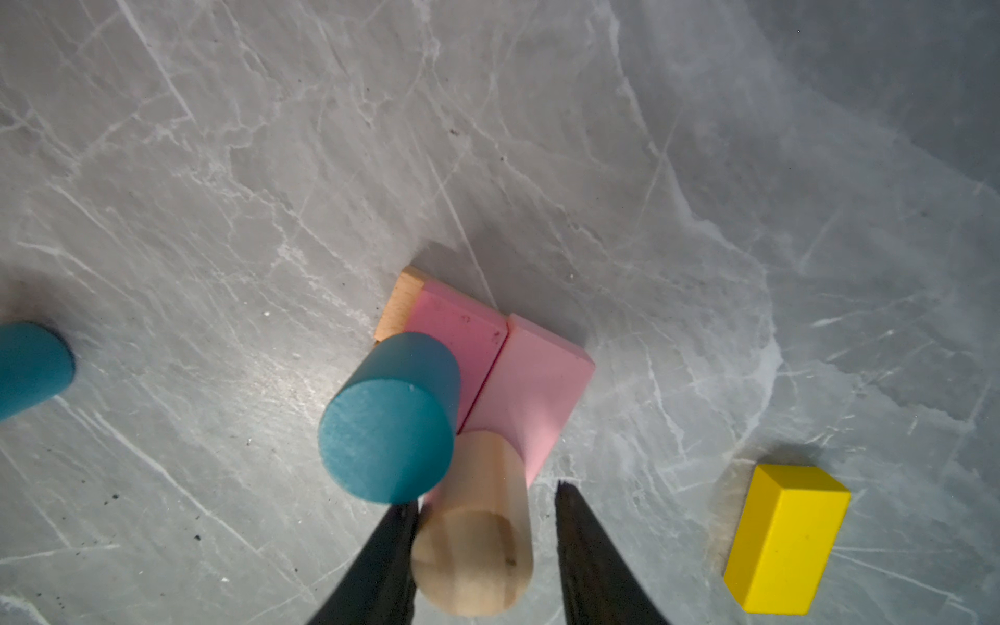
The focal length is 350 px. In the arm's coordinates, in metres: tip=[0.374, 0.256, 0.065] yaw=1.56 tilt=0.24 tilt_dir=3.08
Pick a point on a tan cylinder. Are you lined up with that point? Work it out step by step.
Tan cylinder: at (475, 540)
Going straight down, the gripper lands at: (485, 502)
Error right in the picture: about -0.002 m
Error up in the picture: about 0.001 m
Picture right, in the arm's axes = (cos(yaw), sin(yaw)) = (cos(1.56), sin(1.56)) = (0.011, 1.000)
Picture up, in the arm's axes = (-sin(yaw), cos(yaw)) = (-1.000, 0.011)
Move = error right * picture right + error up * picture up = -0.002 * (0.011, 1.000) + 0.001 * (-1.000, 0.011) = (-0.001, -0.002) m
New position = tip + move = (0.374, 0.256) + (-0.001, -0.002) = (0.373, 0.254) m
Length of the move = sqrt((-0.001)^2 + (-0.002)^2) = 0.002 m
Lined up (within 0.02 m)? 0.002 < 0.02, so yes
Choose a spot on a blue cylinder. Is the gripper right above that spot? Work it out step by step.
Blue cylinder: at (389, 423)
Going straight down, the gripper lands at: (485, 502)
Error right in the picture: about -0.021 m
Error up in the picture: about 0.029 m
Picture right, in the arm's axes = (cos(yaw), sin(yaw)) = (cos(1.56), sin(1.56)) = (0.011, 1.000)
Picture up, in the arm's axes = (-sin(yaw), cos(yaw)) = (-1.000, 0.011)
Move = error right * picture right + error up * picture up = -0.021 * (0.011, 1.000) + 0.029 * (-1.000, 0.011) = (-0.029, -0.021) m
New position = tip + move = (0.374, 0.256) + (-0.029, -0.021) = (0.345, 0.235) m
Length of the move = sqrt((-0.029)^2 + (-0.021)^2) = 0.036 m
Lined up (within 0.02 m)? 0.036 >= 0.02, so no
